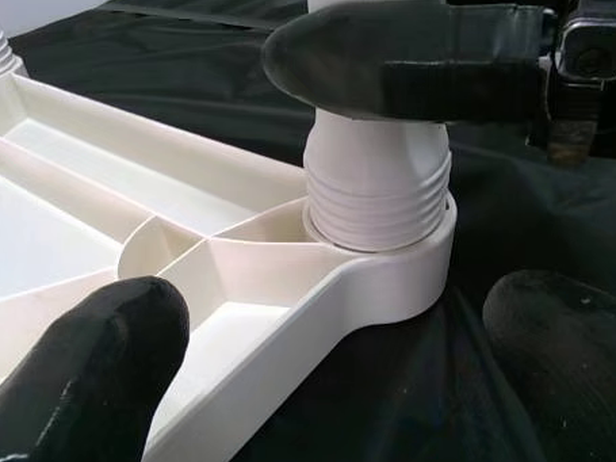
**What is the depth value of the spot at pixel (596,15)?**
The camera is 107 mm from the spot at pixel (596,15).

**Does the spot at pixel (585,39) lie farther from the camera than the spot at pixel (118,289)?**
Yes.

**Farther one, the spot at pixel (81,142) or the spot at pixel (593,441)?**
I'd go with the spot at pixel (81,142).

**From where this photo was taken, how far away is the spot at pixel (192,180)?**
The camera is 284 mm from the spot at pixel (192,180).

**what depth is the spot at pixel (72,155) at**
The camera is 345 mm from the spot at pixel (72,155).

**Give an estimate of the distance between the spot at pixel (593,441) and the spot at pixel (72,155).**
Estimated: 341 mm.

